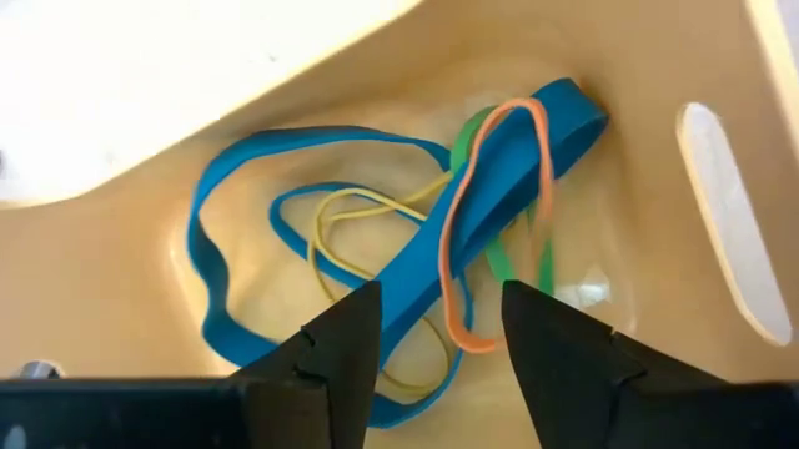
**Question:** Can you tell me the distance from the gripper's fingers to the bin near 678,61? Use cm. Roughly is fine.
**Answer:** 7

